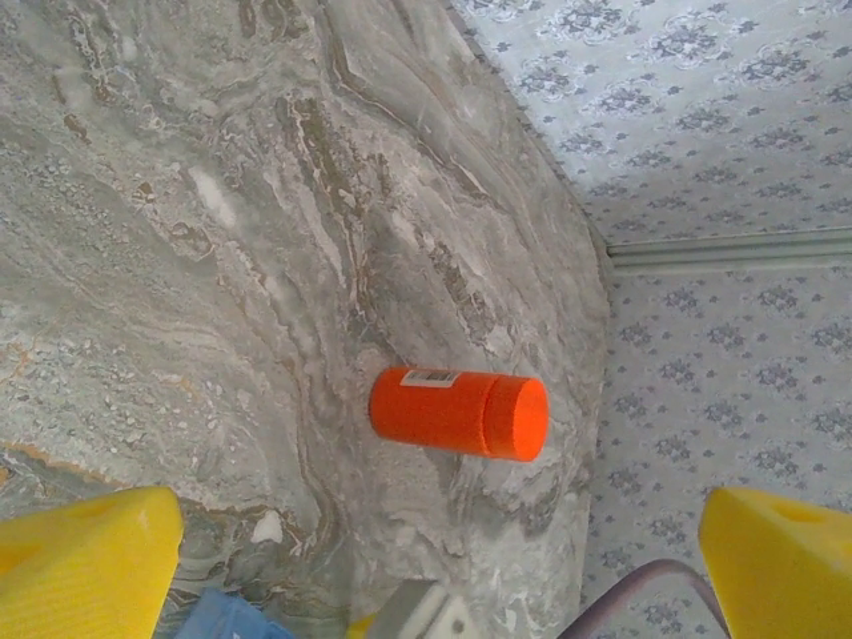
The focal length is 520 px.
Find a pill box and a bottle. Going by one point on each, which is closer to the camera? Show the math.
Pill box: pixel (221, 615), depth ≈ 25.5 cm
Bottle: pixel (459, 412), depth ≈ 31.5 cm
Depths: 25.5 < 31.5
Answer: pill box
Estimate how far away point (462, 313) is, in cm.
45.8
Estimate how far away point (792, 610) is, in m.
0.07
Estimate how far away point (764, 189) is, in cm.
64.4
